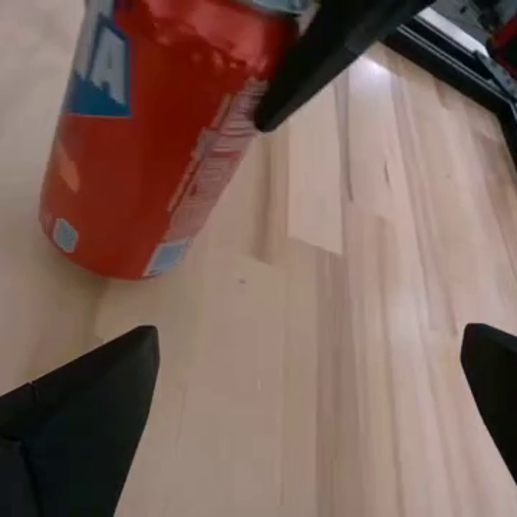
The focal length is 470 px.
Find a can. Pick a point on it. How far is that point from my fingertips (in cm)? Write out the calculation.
Where the fingertips would meet: pixel (317, 341), depth: about 10.9 cm
Can: pixel (178, 58), depth: about 12.5 cm
Forward = object depth - fingertip depth = 12.5 - 10.9 = 1.6 cm
Right of the fingertips: about -3.6 cm
Down from the fingertips: about -7.4 cm
Total distance = sqrt(forward^2 + right^2 + down^2) = sqrt(1.6^2 + (-3.6)^2 + (-7.4)^2) = 8.4 cm
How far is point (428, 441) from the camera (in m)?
0.259
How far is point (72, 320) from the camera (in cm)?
19.3
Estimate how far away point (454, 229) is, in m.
0.387
